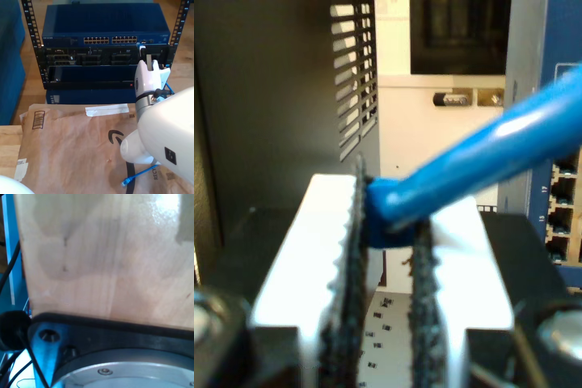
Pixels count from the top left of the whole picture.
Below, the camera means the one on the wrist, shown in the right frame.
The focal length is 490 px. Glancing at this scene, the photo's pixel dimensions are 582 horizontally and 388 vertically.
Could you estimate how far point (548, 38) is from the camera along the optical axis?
0.20 m

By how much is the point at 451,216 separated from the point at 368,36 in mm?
503

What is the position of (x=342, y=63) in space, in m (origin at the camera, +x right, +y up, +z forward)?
(-0.043, 0.124, 0.470)

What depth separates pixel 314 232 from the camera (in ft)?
0.29

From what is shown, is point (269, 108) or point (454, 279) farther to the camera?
point (269, 108)

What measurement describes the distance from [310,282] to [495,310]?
0.03m

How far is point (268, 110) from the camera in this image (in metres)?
0.33

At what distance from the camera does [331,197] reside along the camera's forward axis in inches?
3.91

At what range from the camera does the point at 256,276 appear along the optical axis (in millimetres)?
77

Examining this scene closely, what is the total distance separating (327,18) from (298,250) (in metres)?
0.38

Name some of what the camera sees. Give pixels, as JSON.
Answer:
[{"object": "bright blue cable", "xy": [526, 129]}]

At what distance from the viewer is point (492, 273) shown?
0.256 feet

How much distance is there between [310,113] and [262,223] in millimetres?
323

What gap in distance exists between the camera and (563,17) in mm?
193

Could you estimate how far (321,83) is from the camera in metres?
0.42

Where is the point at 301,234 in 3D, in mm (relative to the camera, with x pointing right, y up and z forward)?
(-15, -7, 87)

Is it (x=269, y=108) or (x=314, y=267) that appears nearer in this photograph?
(x=314, y=267)
